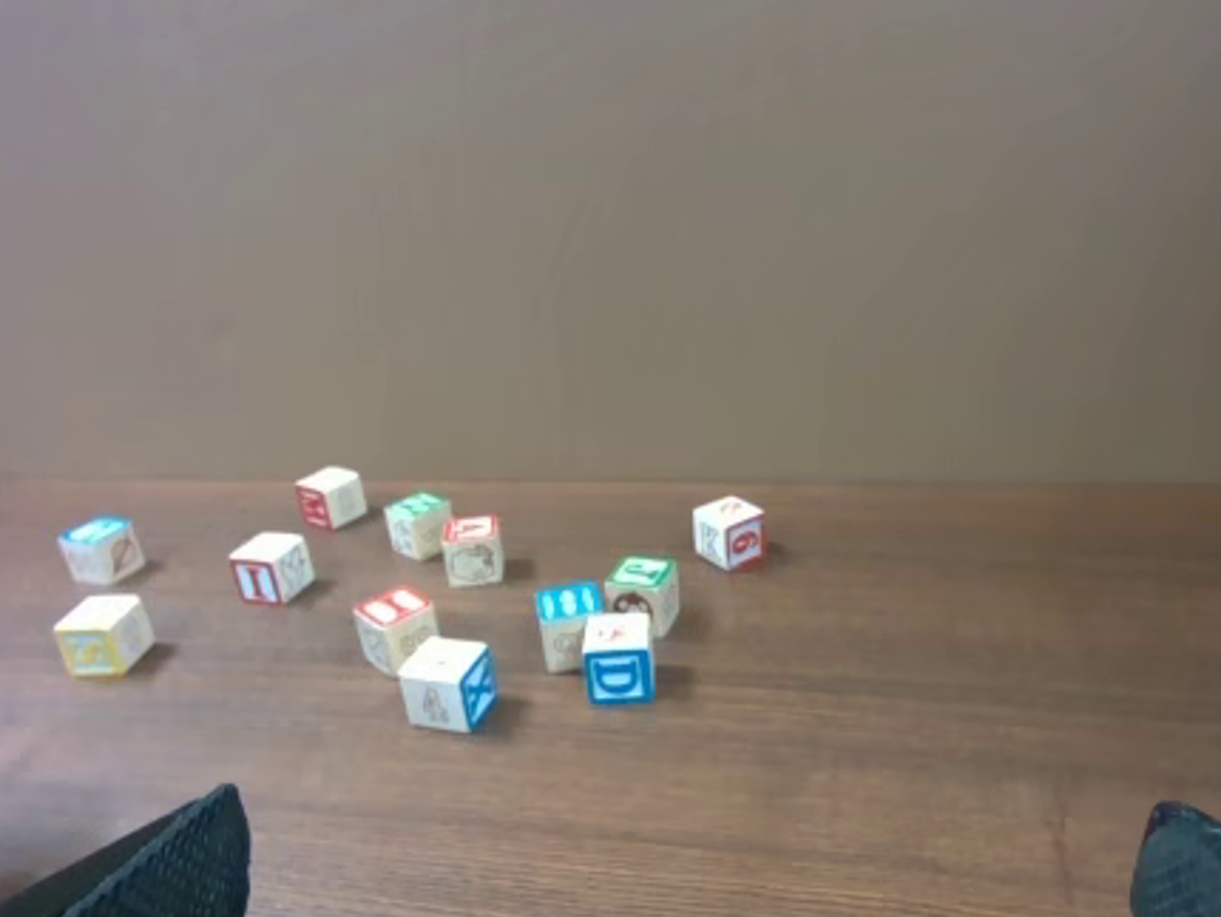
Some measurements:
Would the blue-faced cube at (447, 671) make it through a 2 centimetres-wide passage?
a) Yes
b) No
b) No

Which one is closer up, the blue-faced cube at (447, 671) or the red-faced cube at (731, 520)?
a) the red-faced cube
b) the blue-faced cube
b) the blue-faced cube

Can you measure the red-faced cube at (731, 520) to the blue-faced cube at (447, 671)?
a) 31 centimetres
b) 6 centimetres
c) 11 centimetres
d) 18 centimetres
d) 18 centimetres

